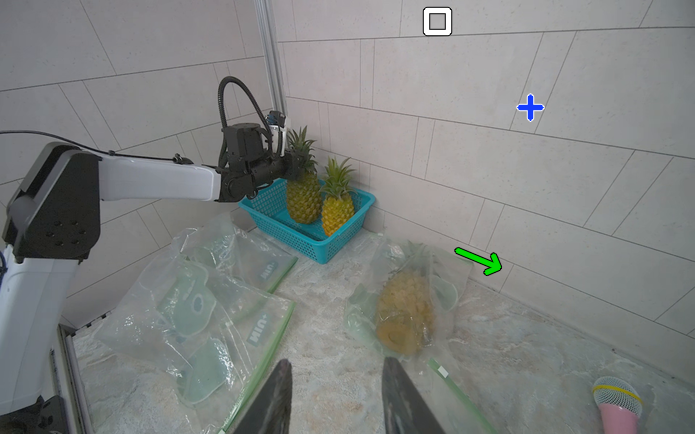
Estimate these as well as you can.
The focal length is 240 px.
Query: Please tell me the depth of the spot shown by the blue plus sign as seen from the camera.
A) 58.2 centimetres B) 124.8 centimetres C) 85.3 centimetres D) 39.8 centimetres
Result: D
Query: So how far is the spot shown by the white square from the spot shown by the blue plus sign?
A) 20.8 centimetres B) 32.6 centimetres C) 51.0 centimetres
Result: A
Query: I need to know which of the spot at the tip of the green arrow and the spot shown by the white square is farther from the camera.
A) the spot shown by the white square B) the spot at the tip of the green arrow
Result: B
